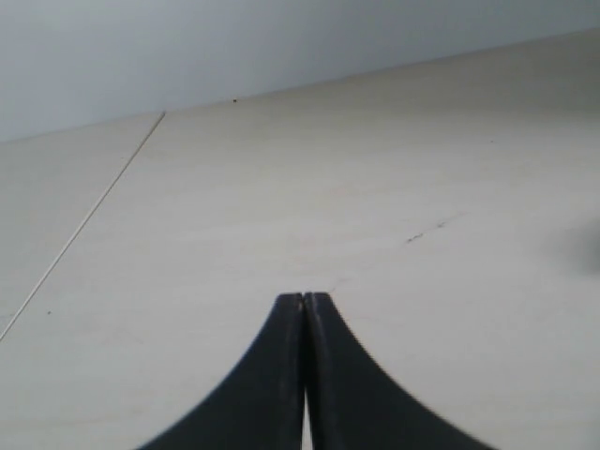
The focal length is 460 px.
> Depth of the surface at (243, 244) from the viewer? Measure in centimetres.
42.5 cm
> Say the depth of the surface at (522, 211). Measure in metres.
0.370 m
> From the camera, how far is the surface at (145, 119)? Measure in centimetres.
72.9 cm
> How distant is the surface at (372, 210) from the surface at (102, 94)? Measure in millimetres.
508 mm
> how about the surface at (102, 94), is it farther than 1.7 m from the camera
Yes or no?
No
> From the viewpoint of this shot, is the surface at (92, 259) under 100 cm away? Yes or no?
Yes
